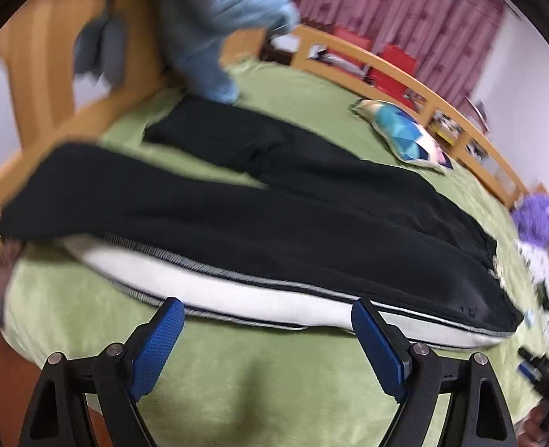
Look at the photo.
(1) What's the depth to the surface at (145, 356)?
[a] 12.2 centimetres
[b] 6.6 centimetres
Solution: b
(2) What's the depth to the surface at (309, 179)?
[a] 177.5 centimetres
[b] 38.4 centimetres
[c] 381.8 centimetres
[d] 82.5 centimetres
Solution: b
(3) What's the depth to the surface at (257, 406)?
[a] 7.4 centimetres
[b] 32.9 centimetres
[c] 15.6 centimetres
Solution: c
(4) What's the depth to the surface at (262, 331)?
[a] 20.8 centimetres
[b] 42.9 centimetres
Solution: a
